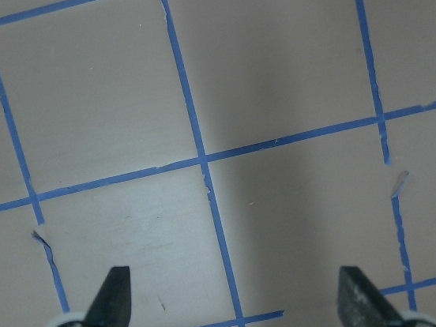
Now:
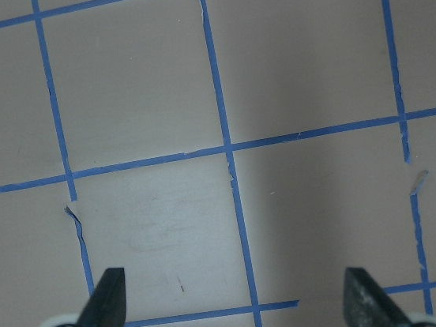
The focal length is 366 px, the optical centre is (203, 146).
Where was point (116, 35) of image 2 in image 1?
[73, 44]
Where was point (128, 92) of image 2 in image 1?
[90, 105]
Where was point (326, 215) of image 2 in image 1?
[307, 222]
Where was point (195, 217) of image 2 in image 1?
[172, 233]
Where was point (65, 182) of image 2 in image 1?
[30, 205]
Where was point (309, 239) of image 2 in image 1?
[291, 248]
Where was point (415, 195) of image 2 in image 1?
[396, 197]
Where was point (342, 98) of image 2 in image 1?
[318, 101]
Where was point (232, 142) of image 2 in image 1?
[206, 153]
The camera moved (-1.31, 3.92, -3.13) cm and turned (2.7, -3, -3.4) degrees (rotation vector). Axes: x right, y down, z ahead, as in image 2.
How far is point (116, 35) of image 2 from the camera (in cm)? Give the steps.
Match in image 1: (73, 44)
Lens distortion: small
Corrected for the turn = (73, 44) rotated by (-2.7, 3, 3.4) degrees = (101, 57)
Parallax in y = 57 − 35 = 22 px
Pixels from centre = 57 − 146 = -89 px
Depth = (focal length × move down − pixels from centre × move ahead) / parallax = (366 × 3.92 − (-89) × (-3.13)) / 22 = (1434.72 − 278.57) / 22 = 1156.15 / 22 = 52.6 cm
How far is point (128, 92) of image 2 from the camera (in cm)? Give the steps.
Match in image 1: (90, 105)
Lens distortion: small
Corrected for the turn = (90, 105) rotated by (-2.7, 3, 3.4) degrees = (113, 117)
Parallax in y = 117 − 92 = 25 px
Pixels from centre = 117 − 146 = -29 px
Depth = (focal length × move down − pixels from centre × move ahead) / parallax = (366 × 3.92 − (-29) × (-3.13)) / 25 = (1434.72 − 90.77) / 25 = 1343.95 / 25 = 53.8 cm
